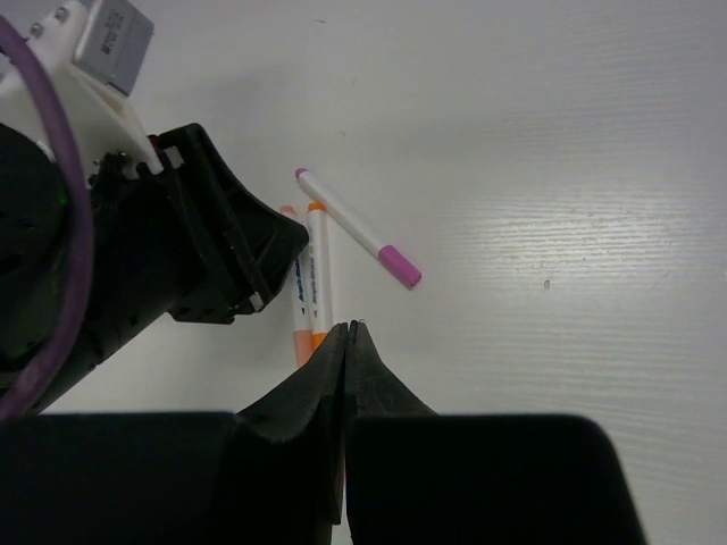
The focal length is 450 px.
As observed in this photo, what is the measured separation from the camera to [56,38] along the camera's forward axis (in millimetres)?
171

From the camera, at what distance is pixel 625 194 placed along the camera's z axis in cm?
26.0

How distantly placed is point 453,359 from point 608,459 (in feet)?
0.802

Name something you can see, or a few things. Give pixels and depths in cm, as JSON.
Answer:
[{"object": "magenta-capped pen", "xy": [353, 225], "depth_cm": 30.4}, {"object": "orange-capped pen", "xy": [322, 262], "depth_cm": 30.8}]

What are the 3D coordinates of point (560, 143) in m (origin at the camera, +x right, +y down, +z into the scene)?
(0.122, -0.083, 0.279)

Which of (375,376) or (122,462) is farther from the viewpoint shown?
(375,376)

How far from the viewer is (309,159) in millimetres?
335

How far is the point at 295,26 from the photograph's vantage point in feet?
1.212

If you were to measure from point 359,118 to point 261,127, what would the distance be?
82 mm

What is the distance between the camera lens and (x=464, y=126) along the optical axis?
301 millimetres

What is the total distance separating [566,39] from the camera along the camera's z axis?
0.293 metres

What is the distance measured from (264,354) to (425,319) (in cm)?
11.5

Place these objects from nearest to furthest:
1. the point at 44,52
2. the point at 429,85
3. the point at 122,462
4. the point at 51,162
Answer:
the point at 122,462 → the point at 51,162 → the point at 44,52 → the point at 429,85

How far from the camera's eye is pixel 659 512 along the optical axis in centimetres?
22.3

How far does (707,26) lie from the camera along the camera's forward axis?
267 millimetres

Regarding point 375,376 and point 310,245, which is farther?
point 310,245

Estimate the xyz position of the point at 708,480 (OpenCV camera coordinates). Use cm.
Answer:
(16.9, 10.1, 22.0)

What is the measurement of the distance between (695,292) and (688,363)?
0.126 feet
